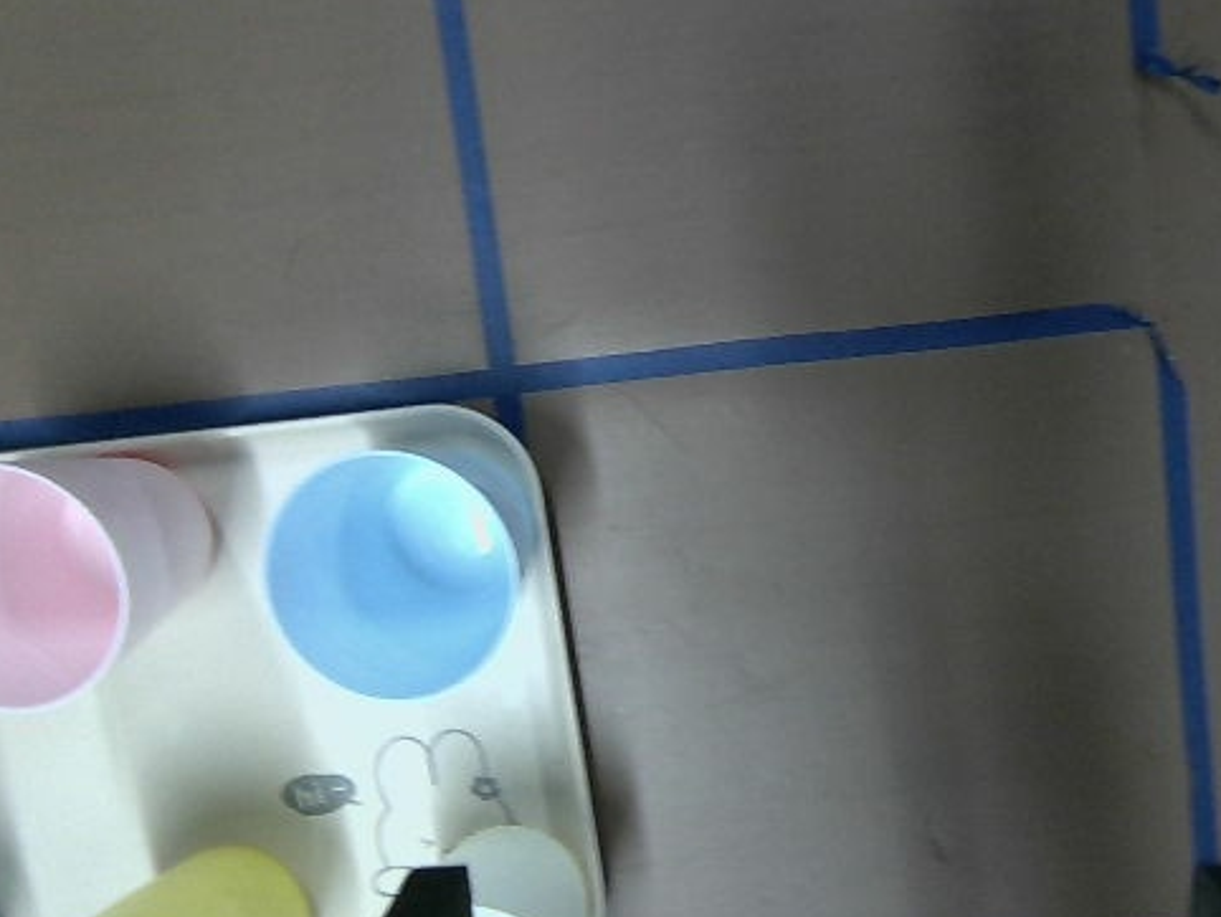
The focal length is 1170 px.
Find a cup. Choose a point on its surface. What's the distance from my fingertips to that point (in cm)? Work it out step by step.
Where the fingertips would meet: pixel (842, 886), depth ≈ 16.0 cm
Cup: pixel (62, 550), depth ≈ 36.9 cm
Forward = object depth - fingertip depth = 36.9 - 16.0 = 20.9 cm
Right of the fingertips ≈ -23.1 cm
Down from the fingertips ≈ -3.0 cm
Total distance = √(forward² + right² + down²) = √(20.9² + (-23.1)² + (-3.0)²) = 31.3 cm
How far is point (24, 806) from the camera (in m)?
0.387
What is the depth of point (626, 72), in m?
0.348
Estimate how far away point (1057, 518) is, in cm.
36.4
